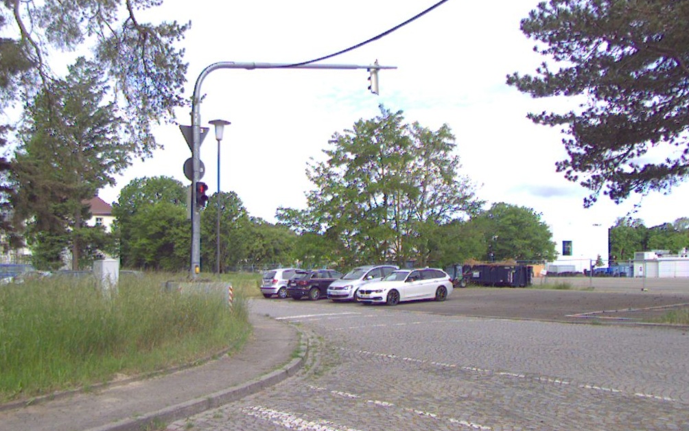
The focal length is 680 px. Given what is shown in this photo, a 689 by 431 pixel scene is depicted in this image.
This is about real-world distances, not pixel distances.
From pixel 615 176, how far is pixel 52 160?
21.6m

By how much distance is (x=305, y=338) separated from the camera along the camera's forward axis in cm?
1386

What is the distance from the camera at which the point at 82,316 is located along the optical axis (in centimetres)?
895

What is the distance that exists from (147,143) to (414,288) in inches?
722

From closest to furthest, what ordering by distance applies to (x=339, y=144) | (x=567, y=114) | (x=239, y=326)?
(x=239, y=326), (x=567, y=114), (x=339, y=144)

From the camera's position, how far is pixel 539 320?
17.7 meters

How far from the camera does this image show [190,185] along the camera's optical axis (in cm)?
1668

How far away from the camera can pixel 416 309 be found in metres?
22.4

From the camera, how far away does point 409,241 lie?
4383 centimetres

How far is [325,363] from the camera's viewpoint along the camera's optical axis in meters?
10.9

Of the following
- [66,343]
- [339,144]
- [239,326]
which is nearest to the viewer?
[66,343]

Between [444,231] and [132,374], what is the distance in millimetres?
36434

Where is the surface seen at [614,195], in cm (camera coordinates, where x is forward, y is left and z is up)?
(2747, -1006, 65)

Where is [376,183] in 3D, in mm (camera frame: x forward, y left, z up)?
(37690, -1627, 1639)

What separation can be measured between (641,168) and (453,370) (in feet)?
65.3

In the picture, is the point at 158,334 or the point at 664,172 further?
the point at 664,172

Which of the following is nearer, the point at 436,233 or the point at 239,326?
the point at 239,326

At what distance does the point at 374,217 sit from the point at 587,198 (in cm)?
1504

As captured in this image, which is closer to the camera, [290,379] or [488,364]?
[290,379]

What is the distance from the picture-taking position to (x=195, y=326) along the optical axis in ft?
38.2

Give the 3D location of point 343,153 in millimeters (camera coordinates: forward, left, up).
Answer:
(41951, 193, 3613)

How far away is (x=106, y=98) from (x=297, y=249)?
29423 mm

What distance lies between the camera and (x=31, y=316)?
890cm
